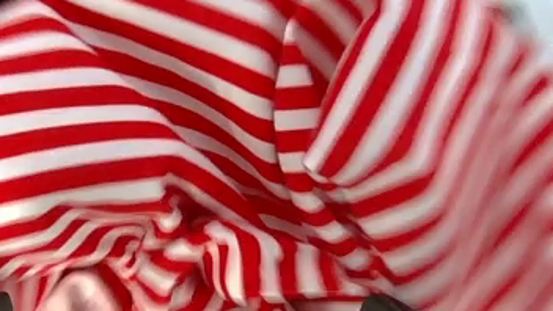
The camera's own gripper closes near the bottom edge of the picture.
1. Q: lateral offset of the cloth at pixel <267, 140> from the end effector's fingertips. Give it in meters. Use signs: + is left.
-0.020
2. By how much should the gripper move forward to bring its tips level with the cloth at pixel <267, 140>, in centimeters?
2.8
